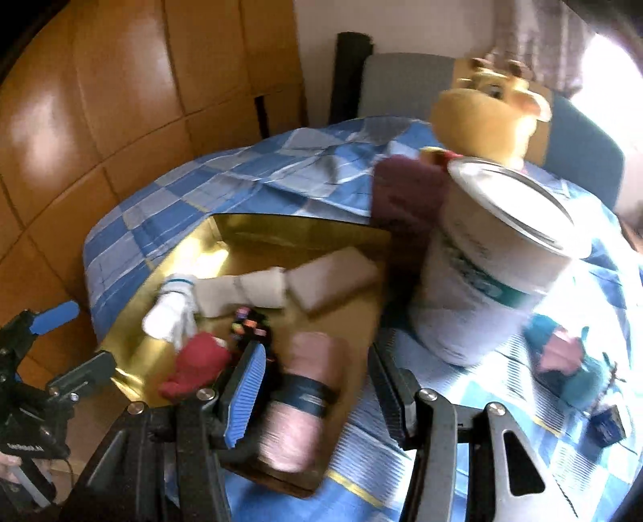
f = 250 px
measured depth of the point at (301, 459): 141 millimeters
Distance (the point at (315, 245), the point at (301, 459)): 257 millimeters
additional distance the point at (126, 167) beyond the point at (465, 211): 504 millimeters
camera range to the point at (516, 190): 134 millimeters
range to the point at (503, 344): 217 millimeters
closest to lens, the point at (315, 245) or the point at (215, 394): The point at (215, 394)
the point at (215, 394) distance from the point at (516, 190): 227 millimeters
